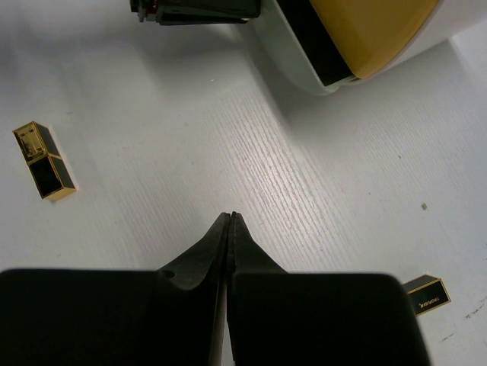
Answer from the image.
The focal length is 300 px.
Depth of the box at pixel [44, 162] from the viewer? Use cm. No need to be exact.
28 centimetres
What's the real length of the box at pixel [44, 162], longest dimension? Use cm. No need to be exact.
8 centimetres
